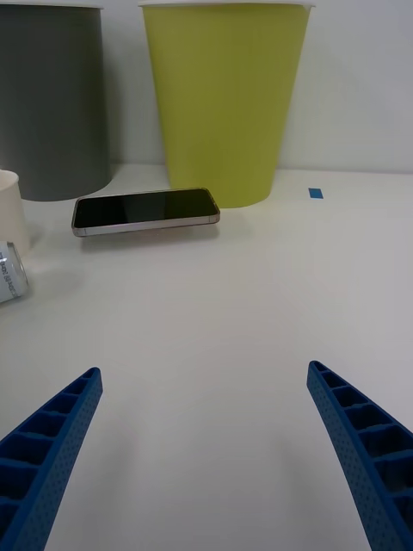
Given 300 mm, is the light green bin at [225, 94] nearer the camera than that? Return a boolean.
false

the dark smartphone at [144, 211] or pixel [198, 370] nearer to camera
That would be pixel [198, 370].

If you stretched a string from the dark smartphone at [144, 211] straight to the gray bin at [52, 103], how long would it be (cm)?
That's roughly 18.9 cm.

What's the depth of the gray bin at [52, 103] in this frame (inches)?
It's roughly 16.3 in from the lens.

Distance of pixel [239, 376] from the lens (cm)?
Maybe 25.0 cm.

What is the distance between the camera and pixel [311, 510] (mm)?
Estimated at 180 mm.

